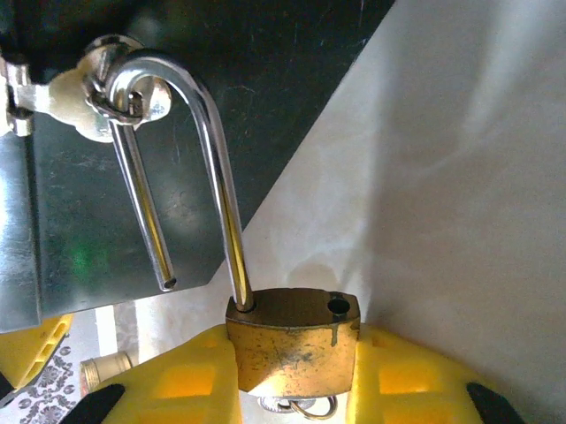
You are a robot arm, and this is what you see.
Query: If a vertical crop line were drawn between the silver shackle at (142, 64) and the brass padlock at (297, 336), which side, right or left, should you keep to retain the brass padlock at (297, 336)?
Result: Right.
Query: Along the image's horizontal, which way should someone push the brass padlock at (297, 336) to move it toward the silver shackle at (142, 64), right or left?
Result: Left.
